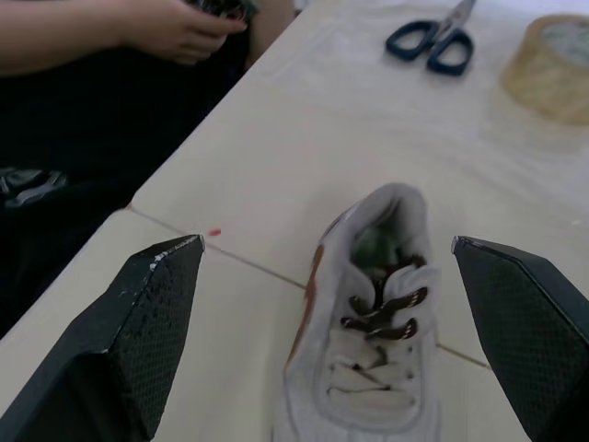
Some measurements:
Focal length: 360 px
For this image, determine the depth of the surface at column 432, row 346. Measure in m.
0.157 meters
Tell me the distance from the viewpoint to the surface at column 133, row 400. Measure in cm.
6.1 centimeters
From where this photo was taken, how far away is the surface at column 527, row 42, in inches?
12.9 inches
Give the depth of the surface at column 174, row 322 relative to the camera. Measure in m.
0.078 meters
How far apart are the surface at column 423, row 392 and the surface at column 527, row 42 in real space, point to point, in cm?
33.5 centimeters
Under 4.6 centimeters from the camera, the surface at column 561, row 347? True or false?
False
